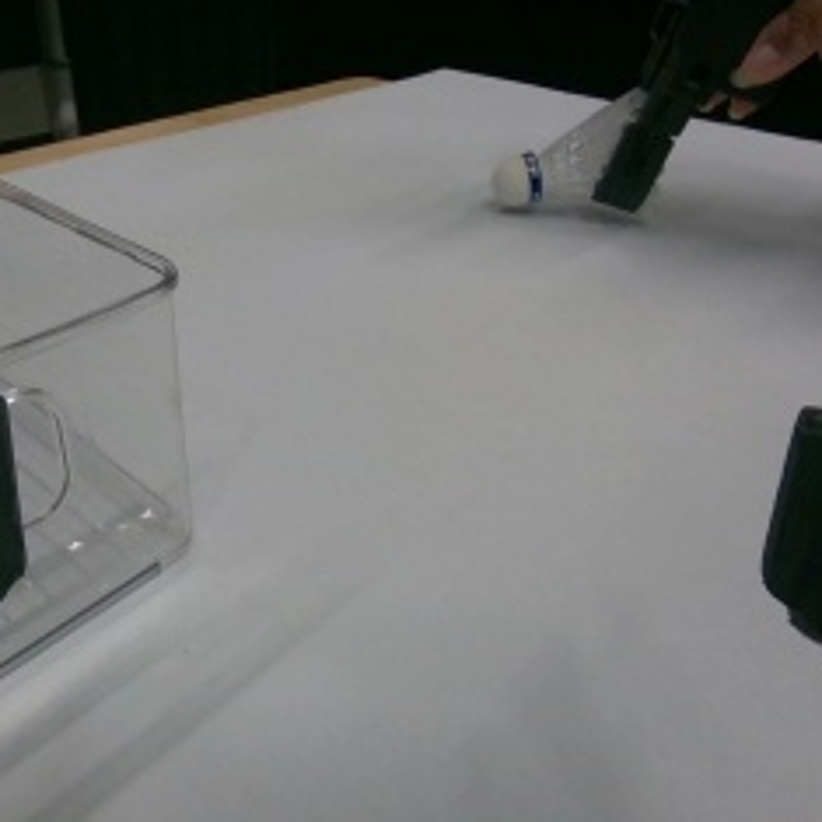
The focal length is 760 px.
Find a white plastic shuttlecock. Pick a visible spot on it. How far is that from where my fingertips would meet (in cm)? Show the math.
Where the fingertips would meet: pixel (386, 453), depth ~ 11.4 cm
White plastic shuttlecock: pixel (550, 176), depth ~ 39.1 cm
Ahead = object depth - fingertip depth = 39.1 - 11.4 = 27.7 cm
Right of the fingertips ~ 10.8 cm
Down from the fingertips ~ -12.5 cm
Distance = sqrt(ahead**2 + right**2 + down**2) = sqrt(27.7**2 + 10.8**2 + (-12.5)**2) = 32.3 cm
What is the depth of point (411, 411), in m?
0.256
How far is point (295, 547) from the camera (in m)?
0.203
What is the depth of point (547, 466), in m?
0.234
